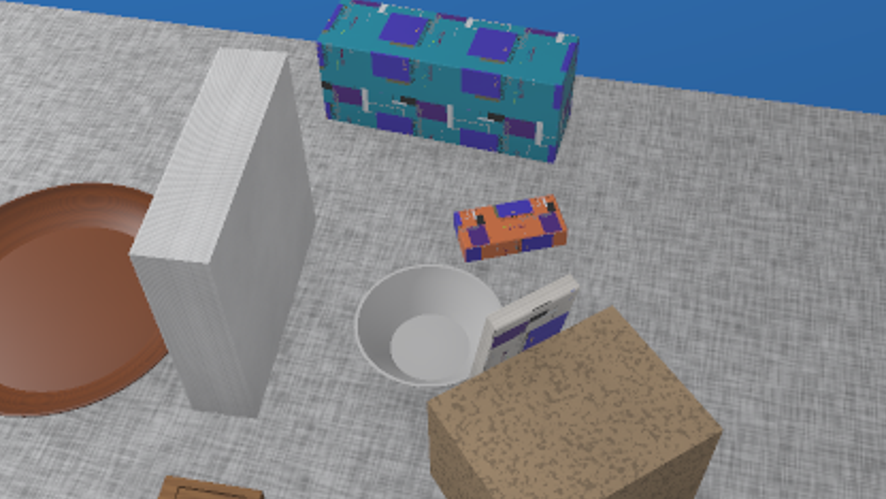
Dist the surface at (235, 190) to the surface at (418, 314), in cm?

19.1

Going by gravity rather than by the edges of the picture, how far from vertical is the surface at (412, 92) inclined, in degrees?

0

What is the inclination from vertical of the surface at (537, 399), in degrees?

90

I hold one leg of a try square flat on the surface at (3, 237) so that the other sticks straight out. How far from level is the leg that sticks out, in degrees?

65

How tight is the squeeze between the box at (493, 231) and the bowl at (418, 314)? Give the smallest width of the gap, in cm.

3.2

